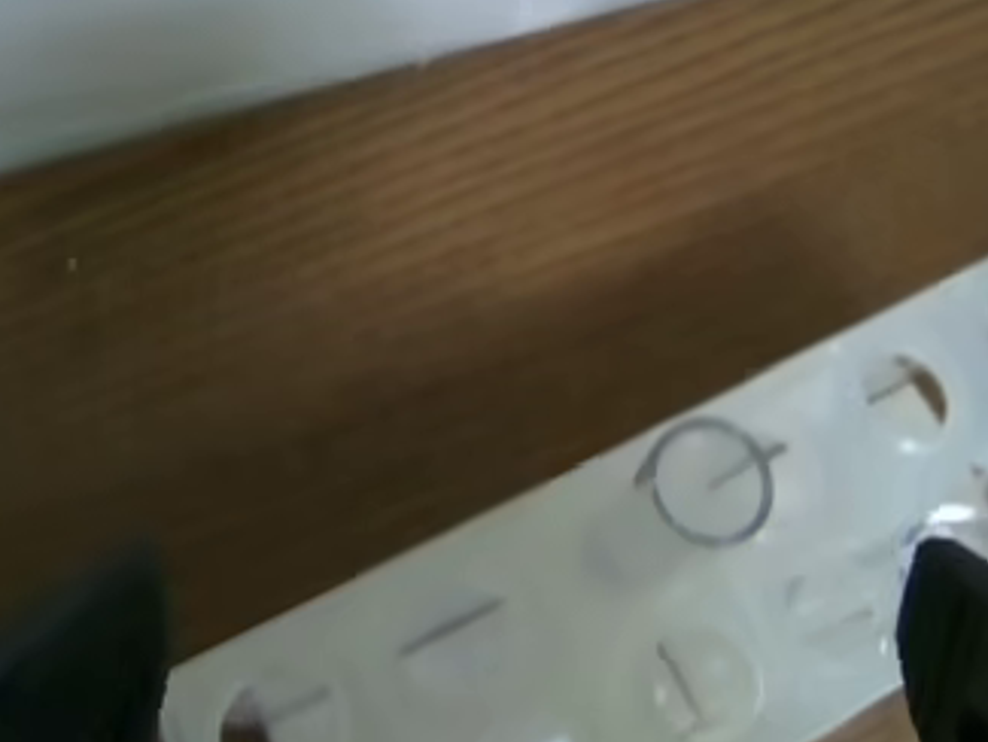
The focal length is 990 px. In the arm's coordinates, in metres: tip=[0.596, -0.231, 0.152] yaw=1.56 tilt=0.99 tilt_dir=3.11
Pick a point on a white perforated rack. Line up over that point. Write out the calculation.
White perforated rack: pixel (633, 631)
Going straight down, the gripper lands at: (517, 672)
Offset right in the image: about 0.018 m
Offset up in the image: about 0.007 m
Image right, in the arm's axes = (cos(yaw), sin(yaw)) = (cos(1.56), sin(1.56)) = (0.011, 1.000)
Image up, in the arm's axes = (-sin(yaw), cos(yaw)) = (-1.000, 0.011)
Move = offset right * image right + offset up * image up = 0.018 * (0.011, 1.000) + 0.007 * (-1.000, 0.011) = (-0.007, 0.018) m
New position = tip + move = (0.596, -0.231) + (-0.007, 0.018) = (0.589, -0.213) m
Distance to move = sqrt((-0.007)^2 + 0.018^2) = 0.019 m
Already lined up (within 0.02 m)? 0.019 < 0.02, so yes
